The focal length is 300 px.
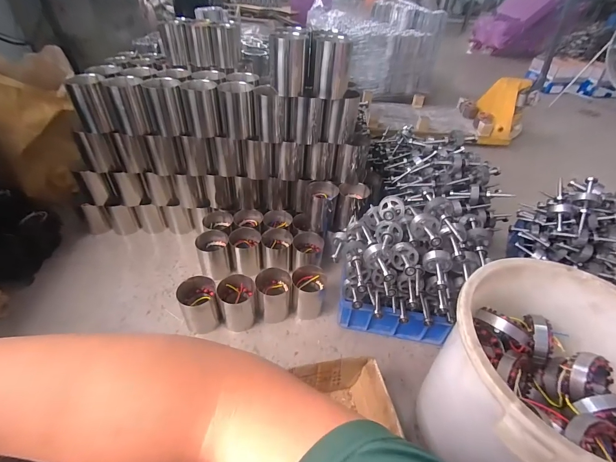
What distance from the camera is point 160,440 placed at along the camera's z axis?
0.20m

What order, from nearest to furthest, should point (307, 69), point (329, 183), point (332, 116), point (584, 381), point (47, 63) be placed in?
point (584, 381) < point (307, 69) < point (332, 116) < point (329, 183) < point (47, 63)

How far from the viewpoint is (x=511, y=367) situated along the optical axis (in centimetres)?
65.4

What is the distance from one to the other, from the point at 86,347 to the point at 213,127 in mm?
984

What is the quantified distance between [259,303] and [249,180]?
0.48 meters

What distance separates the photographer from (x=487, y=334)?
0.73 m

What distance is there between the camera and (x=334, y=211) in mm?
1202

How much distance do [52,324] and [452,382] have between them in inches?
49.76

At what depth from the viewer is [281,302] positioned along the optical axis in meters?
1.01

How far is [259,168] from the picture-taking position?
3.875ft

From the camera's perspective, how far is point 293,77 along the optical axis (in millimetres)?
965

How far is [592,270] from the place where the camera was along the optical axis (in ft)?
3.60

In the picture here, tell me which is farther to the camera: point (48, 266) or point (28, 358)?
point (48, 266)

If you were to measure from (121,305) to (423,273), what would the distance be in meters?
1.03

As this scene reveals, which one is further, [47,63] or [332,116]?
[47,63]

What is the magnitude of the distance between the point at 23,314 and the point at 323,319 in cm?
105.0

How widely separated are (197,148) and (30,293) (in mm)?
799

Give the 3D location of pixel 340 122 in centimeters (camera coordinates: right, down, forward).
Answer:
(11.7, -38.5, 107.6)

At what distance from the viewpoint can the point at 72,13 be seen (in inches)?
60.47

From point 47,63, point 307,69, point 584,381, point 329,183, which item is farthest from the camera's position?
point 47,63

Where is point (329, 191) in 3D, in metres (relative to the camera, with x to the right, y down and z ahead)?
(0.082, -0.156, 1.182)

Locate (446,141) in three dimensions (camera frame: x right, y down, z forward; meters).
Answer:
(0.557, -0.358, 1.218)

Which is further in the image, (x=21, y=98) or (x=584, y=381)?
(x=21, y=98)
